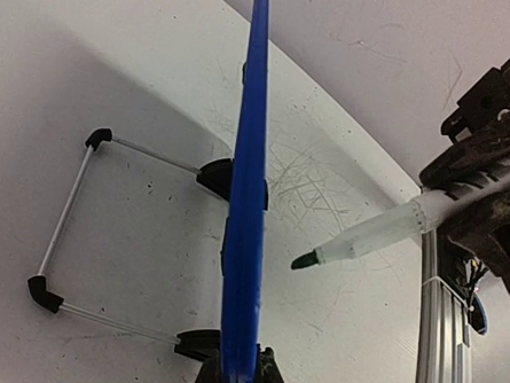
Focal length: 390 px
the marker at (x=418, y=216) vertical offset from gripper line, gripper frame: up 0.038 m
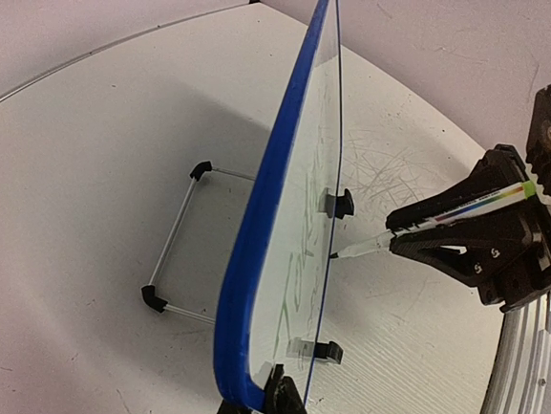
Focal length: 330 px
the marker at (x=515, y=193) vertical offset from gripper line, gripper frame: up 0.041 m
